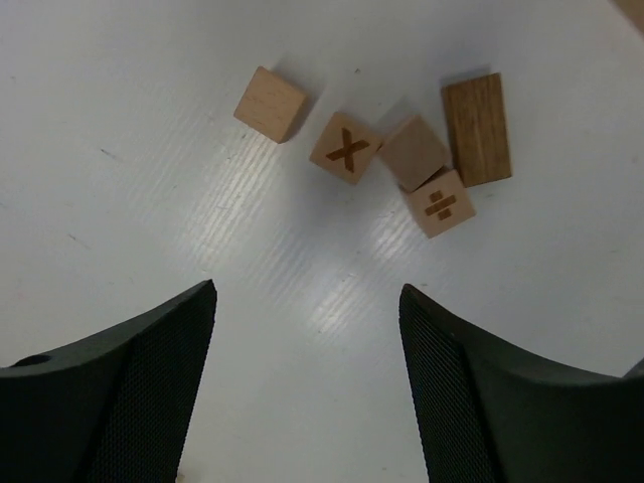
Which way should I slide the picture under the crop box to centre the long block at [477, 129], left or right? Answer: left
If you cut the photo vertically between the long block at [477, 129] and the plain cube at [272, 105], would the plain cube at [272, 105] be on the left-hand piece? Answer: yes
